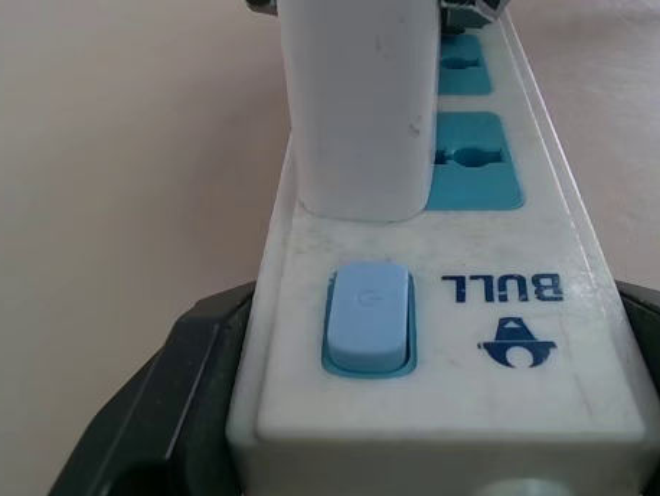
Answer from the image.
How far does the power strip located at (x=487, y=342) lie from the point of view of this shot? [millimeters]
Approx. 79 mm
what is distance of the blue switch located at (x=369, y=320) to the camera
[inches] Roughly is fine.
Approx. 3 in
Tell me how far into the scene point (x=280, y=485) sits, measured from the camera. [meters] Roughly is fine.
Approx. 0.08 m
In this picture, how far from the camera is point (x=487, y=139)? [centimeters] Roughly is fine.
Approx. 11 cm
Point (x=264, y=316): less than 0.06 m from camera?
Nope
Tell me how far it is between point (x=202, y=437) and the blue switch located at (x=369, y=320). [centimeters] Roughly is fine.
Approx. 3 cm
